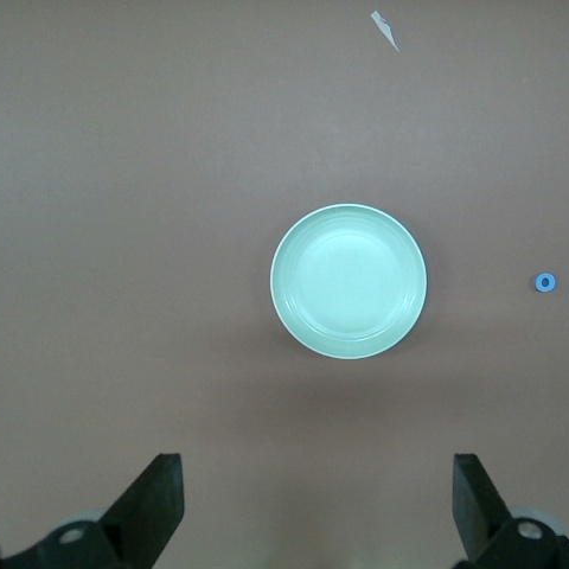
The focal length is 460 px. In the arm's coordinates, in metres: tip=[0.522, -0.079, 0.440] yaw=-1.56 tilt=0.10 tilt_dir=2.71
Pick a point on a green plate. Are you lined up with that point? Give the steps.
Green plate: pixel (349, 272)
Spot straight below the gripper: (355, 276)
Gap right in the image ≈ -0.008 m
Gap up in the image ≈ 0.006 m
Image right, in the arm's axes = (cos(yaw), sin(yaw)) = (cos(-1.56), sin(-1.56)) = (0.011, -1.000)
Image up, in the arm's axes = (-sin(yaw), cos(yaw)) = (1.000, 0.011)
Move = gap right × image right + gap up × image up = -0.008 × (0.011, -1.000) + 0.006 × (1.000, 0.011) = (0.006, 0.008) m
New position = tip + move = (0.522, -0.079) + (0.006, 0.008) = (0.528, -0.071) m
Distance to move = √(0.006² + 0.008²) = 0.010 m
Lined up (within 0.02 m)? 0.010 < 0.02, so yes
